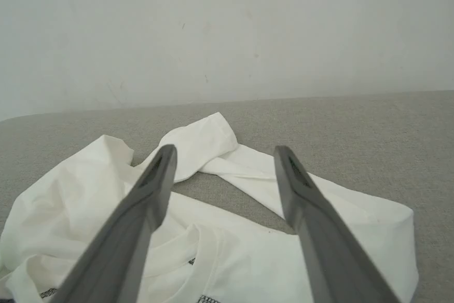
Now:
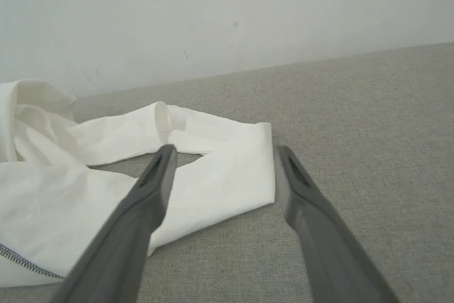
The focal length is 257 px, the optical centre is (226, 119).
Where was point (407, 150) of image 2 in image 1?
[411, 192]
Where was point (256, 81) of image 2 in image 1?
[272, 112]
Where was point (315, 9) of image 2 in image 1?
[331, 48]
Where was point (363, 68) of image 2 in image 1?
[374, 109]
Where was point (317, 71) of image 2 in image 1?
[331, 108]
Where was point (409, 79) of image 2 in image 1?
[417, 124]
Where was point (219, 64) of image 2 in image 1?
[236, 90]
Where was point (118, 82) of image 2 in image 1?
[139, 98]
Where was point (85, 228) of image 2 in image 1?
hidden
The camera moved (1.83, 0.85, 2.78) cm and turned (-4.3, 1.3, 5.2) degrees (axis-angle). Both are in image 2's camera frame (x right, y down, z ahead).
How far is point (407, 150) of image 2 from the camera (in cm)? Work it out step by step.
In image 1: (411, 192)
Lens distortion: small
Without the rotation = (411, 192) rotated by (4.3, -1.3, -5.2) degrees = (404, 154)
Disparity in y = 154 - 150 = 4 px, too small to triangulate
Estimated depth ≈ 24.2 cm
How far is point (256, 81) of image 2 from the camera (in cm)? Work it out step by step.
In image 1: (272, 112)
Lens distortion: small
Without the rotation = (272, 112) rotated by (4.3, -1.3, -5.2) degrees = (265, 89)
Disparity in x = 265 - 256 = 9 px, too small to triangulate
Estimated depth ≈ 41.0 cm
